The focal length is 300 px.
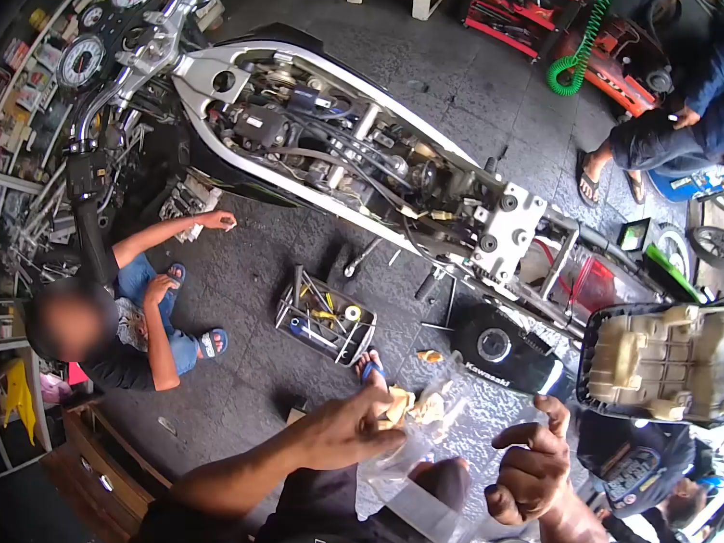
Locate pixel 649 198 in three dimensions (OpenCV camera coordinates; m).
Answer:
(1.534, -0.402, 0.985)

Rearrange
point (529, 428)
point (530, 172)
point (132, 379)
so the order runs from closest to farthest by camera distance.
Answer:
point (529, 428) → point (132, 379) → point (530, 172)

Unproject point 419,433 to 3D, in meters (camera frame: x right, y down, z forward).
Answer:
(0.224, 0.656, 1.056)

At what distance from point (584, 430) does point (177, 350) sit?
1.475m

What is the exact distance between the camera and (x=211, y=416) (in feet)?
3.718

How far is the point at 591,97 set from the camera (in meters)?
1.060

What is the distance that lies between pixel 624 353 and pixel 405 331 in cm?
82.6

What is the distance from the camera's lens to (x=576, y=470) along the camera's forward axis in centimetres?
97.1

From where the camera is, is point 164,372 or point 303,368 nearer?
point 164,372

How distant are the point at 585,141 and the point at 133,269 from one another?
202.6 centimetres

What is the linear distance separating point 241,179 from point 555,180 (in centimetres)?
121.0

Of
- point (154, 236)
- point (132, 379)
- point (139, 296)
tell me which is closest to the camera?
point (132, 379)

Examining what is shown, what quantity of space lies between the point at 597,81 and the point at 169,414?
2.795 metres

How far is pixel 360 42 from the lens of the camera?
1.139m

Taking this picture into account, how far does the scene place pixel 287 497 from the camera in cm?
46.1

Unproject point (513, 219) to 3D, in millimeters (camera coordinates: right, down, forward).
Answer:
(249, -87, 440)

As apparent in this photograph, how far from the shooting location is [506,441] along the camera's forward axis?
0.213 m

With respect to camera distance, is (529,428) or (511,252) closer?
(529,428)

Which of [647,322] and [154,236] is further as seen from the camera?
[154,236]

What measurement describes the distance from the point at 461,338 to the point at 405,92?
105.4 cm

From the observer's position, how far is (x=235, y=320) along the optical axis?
114.3 centimetres

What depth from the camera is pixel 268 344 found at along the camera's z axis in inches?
44.80

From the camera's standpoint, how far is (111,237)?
115.2 cm
